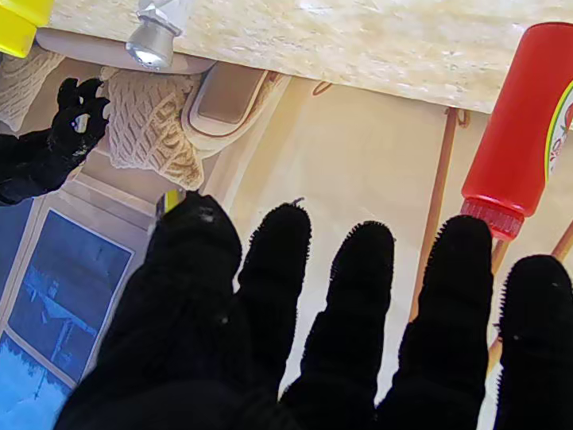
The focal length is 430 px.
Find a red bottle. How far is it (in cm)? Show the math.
Location: (530, 122)
Edges: (491, 114), (563, 142)
Span in pixels = sqrt((563 - 491)^2 + (142 - 114)^2) = 77 px
Physical span ≈ 4.6 cm
Distance from the camera = focal length * physical span / span in pixels = 430 * 4.6 / 77 = 25.7 cm
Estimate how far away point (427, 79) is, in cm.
41.7
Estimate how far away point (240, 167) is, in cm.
60.2
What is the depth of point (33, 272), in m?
0.684
